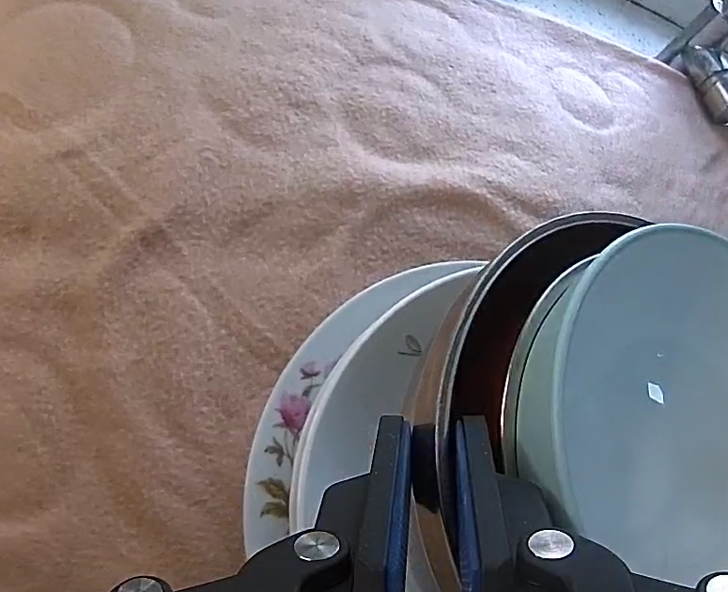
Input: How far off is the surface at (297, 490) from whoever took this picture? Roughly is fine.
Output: 6 in.
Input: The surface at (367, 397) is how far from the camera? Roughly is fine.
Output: 7 in.
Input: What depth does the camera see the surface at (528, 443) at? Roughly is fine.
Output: 4 in.
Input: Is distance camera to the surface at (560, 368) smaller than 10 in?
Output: Yes.
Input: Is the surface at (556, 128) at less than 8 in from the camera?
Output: No.
